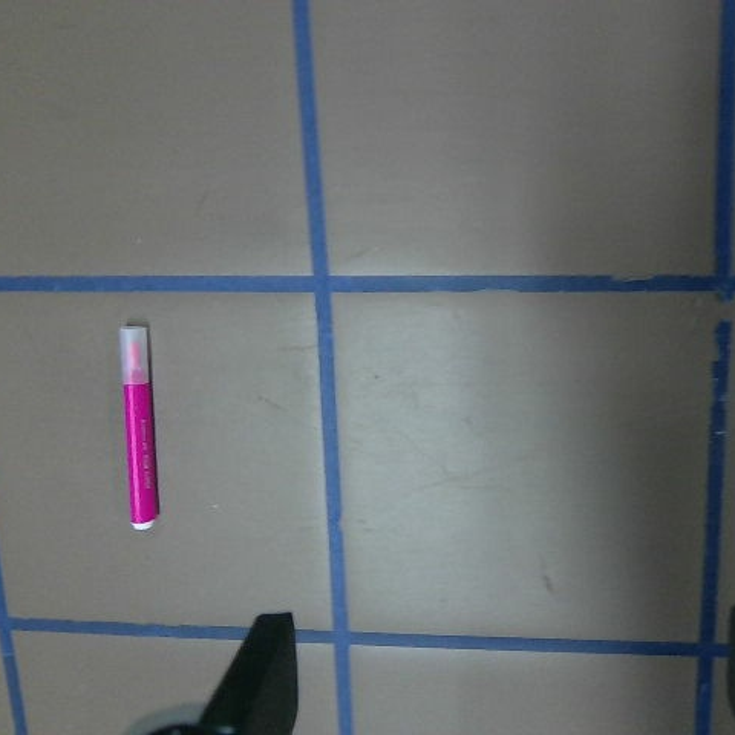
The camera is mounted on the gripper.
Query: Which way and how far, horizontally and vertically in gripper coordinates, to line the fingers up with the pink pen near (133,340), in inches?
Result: Left: 8.4 inches; up: 1.7 inches
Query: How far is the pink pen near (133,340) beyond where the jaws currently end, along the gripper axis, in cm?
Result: ~29.0 centimetres
